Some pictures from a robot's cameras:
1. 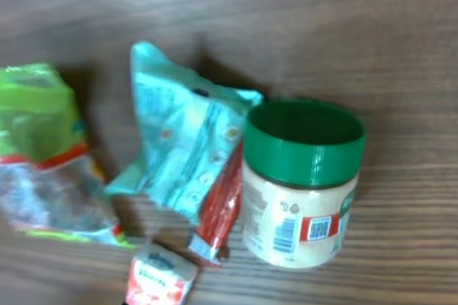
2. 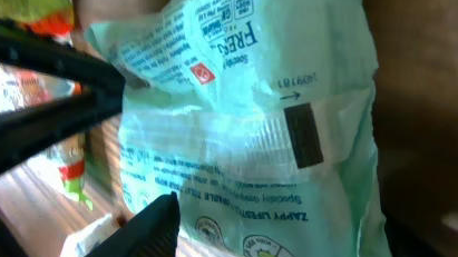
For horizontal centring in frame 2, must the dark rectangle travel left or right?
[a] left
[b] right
a
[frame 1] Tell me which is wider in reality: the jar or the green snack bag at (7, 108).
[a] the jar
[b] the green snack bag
b
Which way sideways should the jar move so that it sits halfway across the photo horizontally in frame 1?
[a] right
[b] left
b
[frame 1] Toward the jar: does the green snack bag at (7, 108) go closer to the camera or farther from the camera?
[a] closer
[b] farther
a
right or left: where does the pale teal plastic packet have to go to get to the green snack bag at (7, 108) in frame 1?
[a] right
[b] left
b
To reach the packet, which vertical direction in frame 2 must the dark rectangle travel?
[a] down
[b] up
b
